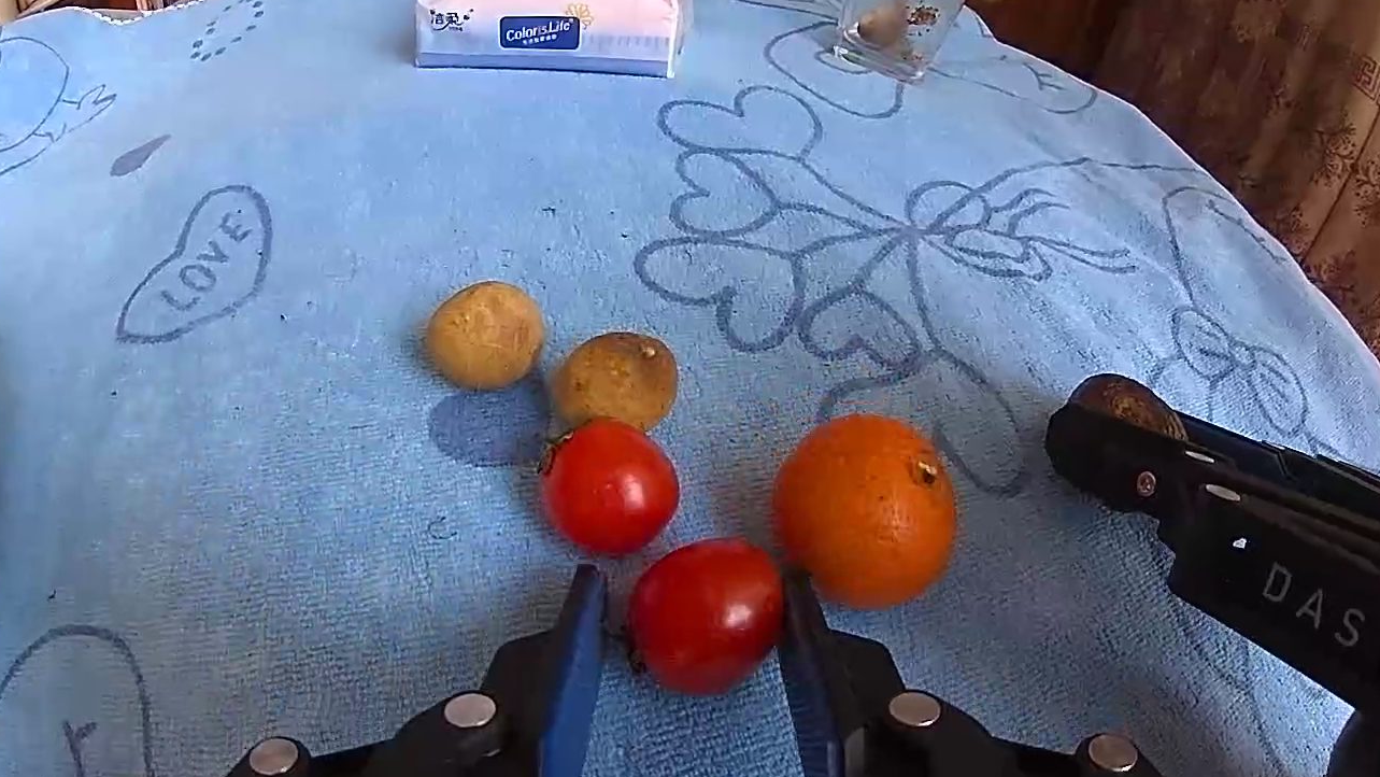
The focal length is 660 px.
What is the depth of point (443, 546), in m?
0.13
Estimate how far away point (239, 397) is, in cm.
14.8
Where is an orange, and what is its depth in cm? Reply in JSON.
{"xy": [864, 505], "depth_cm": 11.7}
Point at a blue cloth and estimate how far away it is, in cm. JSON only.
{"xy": [242, 524], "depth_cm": 12.7}
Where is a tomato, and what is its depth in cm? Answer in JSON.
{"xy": [708, 607], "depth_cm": 10.8}
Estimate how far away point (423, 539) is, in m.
0.13
